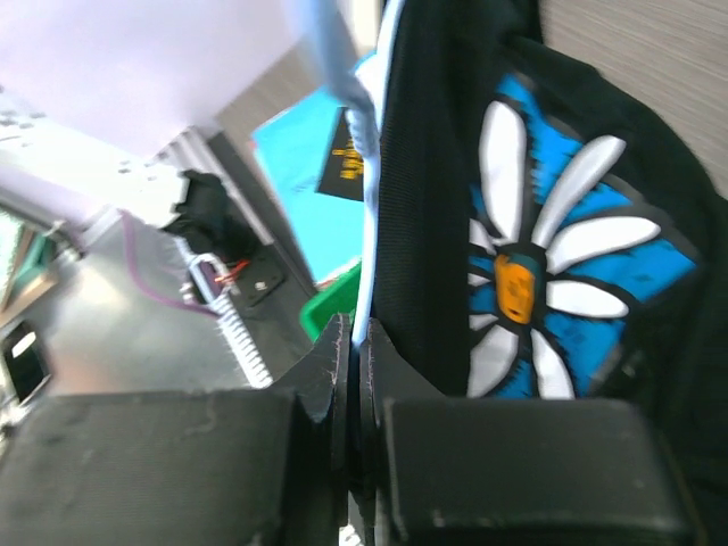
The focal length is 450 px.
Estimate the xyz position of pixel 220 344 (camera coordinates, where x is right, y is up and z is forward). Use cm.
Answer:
(-20.2, -9.9, 61.6)

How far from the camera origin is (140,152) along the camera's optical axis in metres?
0.805

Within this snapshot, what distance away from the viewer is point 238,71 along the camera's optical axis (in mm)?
794

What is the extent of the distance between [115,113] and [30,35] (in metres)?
0.148

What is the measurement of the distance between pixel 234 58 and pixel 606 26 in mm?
583

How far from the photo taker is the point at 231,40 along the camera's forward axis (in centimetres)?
75.1

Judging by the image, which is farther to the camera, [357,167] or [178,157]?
[178,157]

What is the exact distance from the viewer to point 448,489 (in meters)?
0.030

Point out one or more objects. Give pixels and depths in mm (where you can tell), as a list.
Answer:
- small yellow-on-black label (347,159): 621 mm
- thin light-blue hanger (330,68)

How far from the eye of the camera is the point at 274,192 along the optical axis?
25.77 inches

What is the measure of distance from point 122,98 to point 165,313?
0.361 m

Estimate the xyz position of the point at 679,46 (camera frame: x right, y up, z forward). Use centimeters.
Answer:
(38.0, 27.4, 53.4)

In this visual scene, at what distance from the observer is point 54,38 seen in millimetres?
617

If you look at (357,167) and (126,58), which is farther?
(126,58)

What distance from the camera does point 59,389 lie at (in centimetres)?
69.7

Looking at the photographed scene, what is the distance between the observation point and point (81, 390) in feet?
2.230

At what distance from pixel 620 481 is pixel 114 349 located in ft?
2.561
